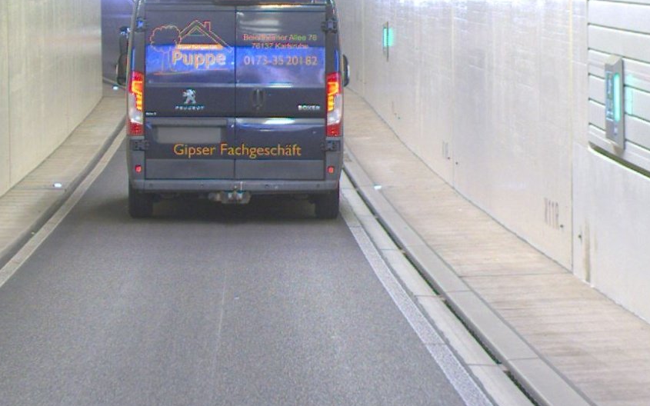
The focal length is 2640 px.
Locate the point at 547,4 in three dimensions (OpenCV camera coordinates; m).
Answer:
(1.85, -1.64, 21.88)

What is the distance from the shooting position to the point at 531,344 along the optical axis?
15.1 m

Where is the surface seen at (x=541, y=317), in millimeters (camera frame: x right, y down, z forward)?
(1363, 715, 16658)

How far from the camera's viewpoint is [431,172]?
32490 mm

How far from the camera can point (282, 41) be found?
23854mm

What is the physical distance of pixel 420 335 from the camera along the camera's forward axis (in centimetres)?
1588

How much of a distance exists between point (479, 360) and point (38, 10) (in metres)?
15.8

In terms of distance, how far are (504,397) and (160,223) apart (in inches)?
474

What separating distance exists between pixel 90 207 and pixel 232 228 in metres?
2.73

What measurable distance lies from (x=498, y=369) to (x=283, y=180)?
9.97 metres

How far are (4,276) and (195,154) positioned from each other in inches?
189

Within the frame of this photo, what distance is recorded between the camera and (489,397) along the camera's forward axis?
13.0m

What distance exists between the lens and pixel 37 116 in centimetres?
2922

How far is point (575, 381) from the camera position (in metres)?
13.4

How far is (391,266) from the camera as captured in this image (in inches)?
814

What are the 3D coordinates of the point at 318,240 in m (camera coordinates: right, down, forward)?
(-0.06, 0.32, 23.20)

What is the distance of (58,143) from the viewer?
32333mm
